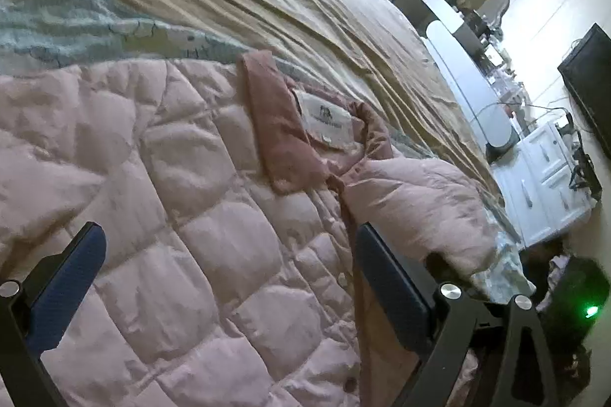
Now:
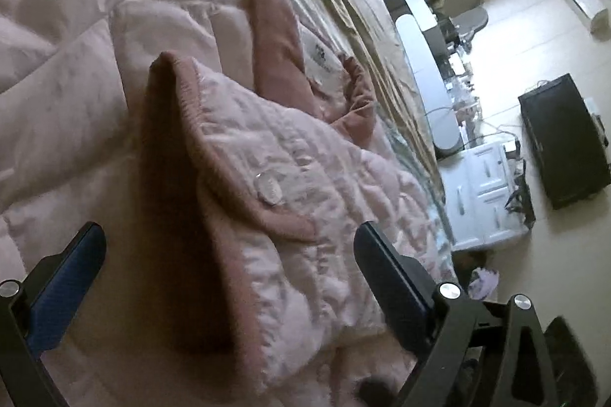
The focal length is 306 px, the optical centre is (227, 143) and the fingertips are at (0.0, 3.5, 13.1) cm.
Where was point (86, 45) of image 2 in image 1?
[126, 171]
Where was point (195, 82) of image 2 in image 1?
[209, 178]
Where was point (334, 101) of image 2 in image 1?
[348, 151]
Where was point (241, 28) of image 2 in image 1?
[240, 122]
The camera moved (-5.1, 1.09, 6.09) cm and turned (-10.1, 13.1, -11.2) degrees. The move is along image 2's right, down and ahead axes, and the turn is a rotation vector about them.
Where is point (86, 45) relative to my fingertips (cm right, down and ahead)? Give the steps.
Same point in image 1: (126, 171)
Lens distortion: too large to triangulate
Depth by eye ≈ 12.0 cm
Right of the camera ≈ -6.3 cm
Down from the camera ≈ -4.3 cm
From the fingertips = (right, down, depth) - fingertips = (-6.3, -4.3, 12.0) - (0.0, 3.5, 13.1) = (-6.3, -7.8, -1.1) cm
Between the fingers? no
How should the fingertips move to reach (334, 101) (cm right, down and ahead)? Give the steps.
Same point in image 1: (348, 151)
Lens distortion: small
Without the rotation = (348, 151) rotated by (10.1, -13.1, 11.2) degrees = (275, 114)
Disparity in x = 275 - 334 = -59 px
Pixels from centre = 275 - 227 = 48 px
Depth = (focal length * move right - pixels from centre * move ahead) / disparity = (306 * (-5.1) - 48 * 6.09) / (-59) = (-1560.6 - 292.32) / (-59) = -1852.92 / (-59) = 31.4 cm
Right of the camera ≈ 11.5 cm
Down from the camera ≈ -4.6 cm
From the fingertips = (right, down, depth) - fingertips = (11.5, -4.6, 31.4) - (0.0, 3.5, 13.1) = (11.5, -8.1, 18.3) cm
Between the fingers? no
